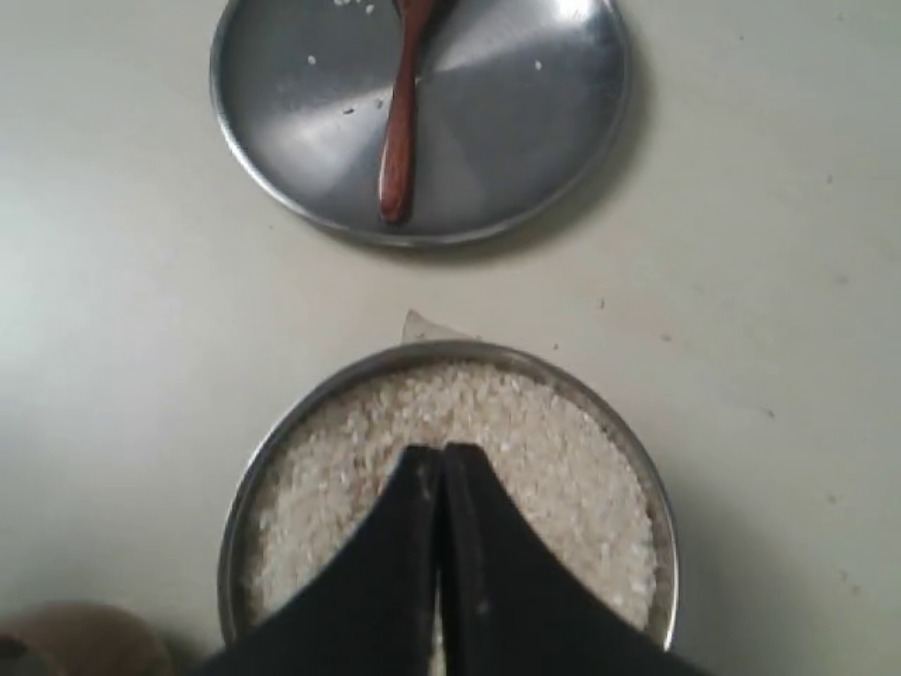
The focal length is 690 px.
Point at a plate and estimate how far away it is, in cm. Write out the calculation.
Position in the image: (524, 78)
Edges: (220, 123), (618, 123)
Size in pixels = 618 − 220 = 398 px
Physical size ≈ 18.5 cm
Distance from the camera = focal length × physical size / size in pixels = 690 × 18.5 / 398 = 32.1 cm
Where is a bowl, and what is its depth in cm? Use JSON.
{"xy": [404, 358], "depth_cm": 23.4}
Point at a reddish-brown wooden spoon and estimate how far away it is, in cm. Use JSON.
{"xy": [399, 155], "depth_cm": 31.1}
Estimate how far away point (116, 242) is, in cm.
31.6
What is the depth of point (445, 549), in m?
0.093
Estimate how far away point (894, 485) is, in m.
0.277
